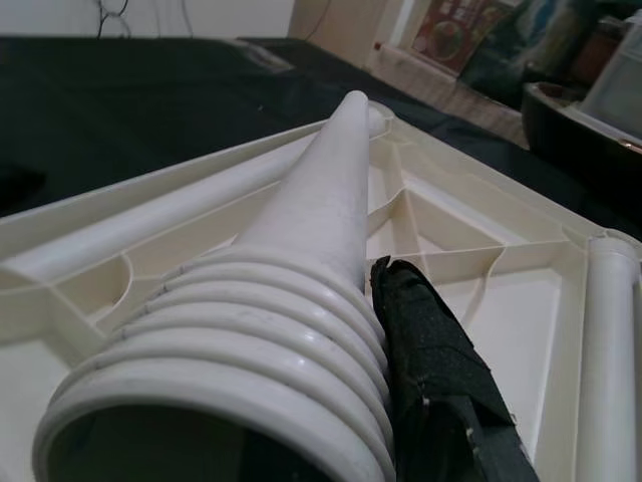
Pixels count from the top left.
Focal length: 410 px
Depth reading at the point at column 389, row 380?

about 0.068 m

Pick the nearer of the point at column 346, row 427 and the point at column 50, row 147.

the point at column 346, row 427

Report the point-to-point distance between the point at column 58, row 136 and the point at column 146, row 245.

about 0.182 m

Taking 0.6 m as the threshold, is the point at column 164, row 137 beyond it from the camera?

no

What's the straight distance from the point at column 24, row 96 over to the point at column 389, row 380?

about 0.444 m

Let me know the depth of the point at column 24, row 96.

about 0.372 m

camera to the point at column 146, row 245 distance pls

about 0.234 m

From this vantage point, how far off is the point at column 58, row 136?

about 0.338 m

